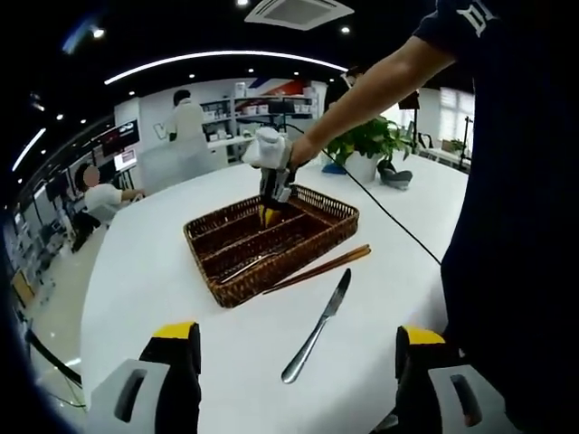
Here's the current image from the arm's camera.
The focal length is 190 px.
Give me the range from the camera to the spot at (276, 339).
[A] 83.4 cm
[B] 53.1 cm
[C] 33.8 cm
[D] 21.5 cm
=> D
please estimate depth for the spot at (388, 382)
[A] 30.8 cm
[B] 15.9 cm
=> B
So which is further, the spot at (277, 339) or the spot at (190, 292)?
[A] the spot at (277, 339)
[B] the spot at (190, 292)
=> B
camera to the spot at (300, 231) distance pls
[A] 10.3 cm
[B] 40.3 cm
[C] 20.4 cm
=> B
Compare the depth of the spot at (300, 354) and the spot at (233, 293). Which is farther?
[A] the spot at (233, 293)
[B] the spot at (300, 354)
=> A
